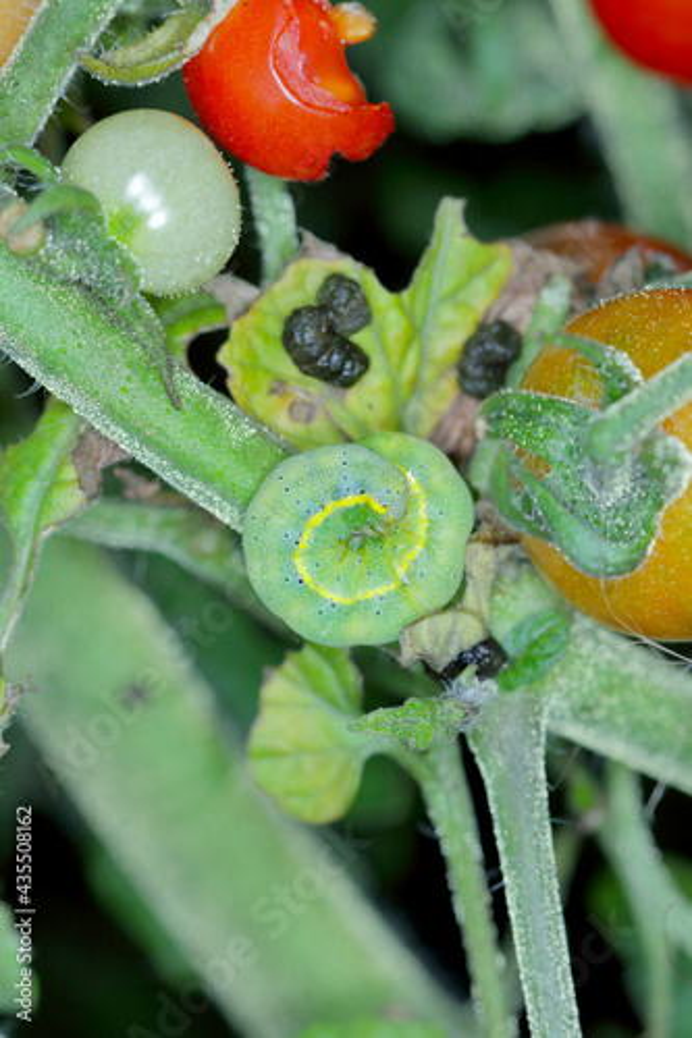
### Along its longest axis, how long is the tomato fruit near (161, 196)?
1.3 centimetres

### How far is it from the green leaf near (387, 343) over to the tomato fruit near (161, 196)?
2.8 centimetres

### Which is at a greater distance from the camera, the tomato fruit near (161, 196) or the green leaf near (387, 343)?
The green leaf

